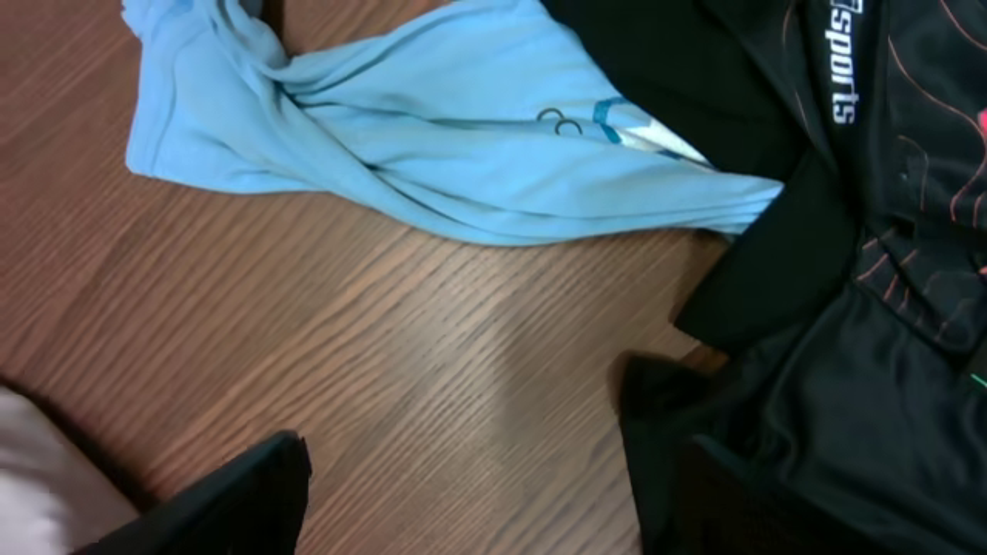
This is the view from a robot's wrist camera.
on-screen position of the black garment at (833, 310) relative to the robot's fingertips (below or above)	above
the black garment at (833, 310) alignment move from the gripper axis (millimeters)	right by 167, down by 45
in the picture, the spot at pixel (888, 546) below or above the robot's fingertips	below
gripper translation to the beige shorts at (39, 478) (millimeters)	left by 278, down by 169, forward by 152
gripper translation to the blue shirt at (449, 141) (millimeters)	left by 23, up by 24, forward by 208
